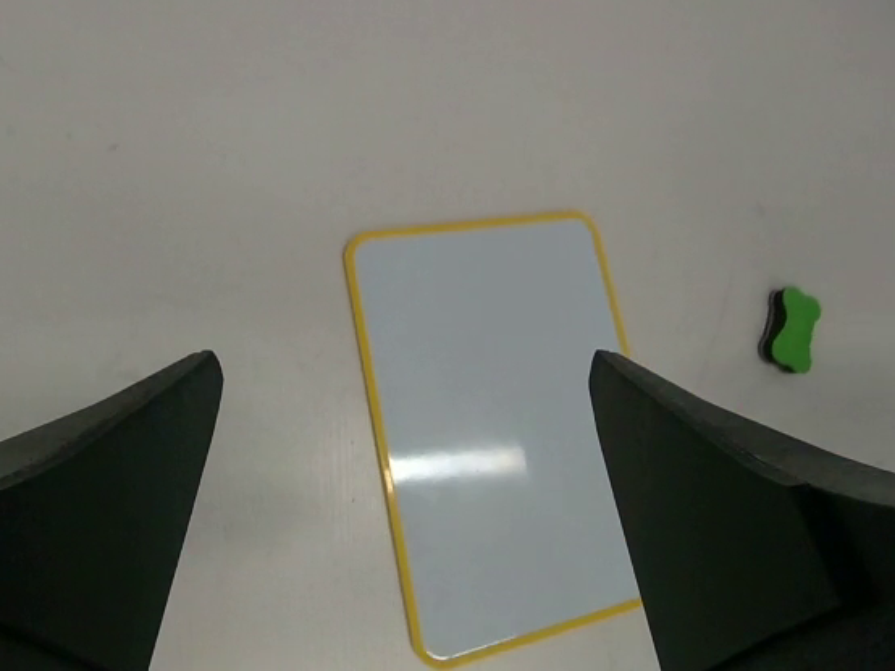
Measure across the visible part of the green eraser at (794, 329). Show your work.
Real span ≈ 3.9 cm
Edge pixels: (766, 325), (812, 333)
Apparent span = sqrt((812 - 766)^2 + (333 - 325)^2) = 47 px
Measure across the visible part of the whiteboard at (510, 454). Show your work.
Real span ≈ 29.6 cm
Edge pixels: (471, 223), (542, 636)
Apparent span = sqrt((542 - 471)^2 + (636 - 223)^2) = 419 px
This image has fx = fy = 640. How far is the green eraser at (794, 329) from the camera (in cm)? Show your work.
Depth = focal length * real span / apparent span = 640 * 3.9 / 47 = 53.1 cm
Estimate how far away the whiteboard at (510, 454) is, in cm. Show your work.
Depth = focal length * real span / apparent span = 640 * 29.6 / 419 = 45.2 cm
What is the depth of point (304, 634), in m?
0.392
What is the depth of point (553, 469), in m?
0.457
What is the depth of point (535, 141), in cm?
52.6
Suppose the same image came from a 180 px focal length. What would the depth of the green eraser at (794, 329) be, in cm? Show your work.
Depth = focal length * real span / apparent span = 180 * 3.9 / 47 = 14.9 cm
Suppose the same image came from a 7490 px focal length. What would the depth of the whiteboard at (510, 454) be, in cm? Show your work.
Depth = focal length * real span / apparent span = 7490 * 29.6 / 419 = 529.1 cm
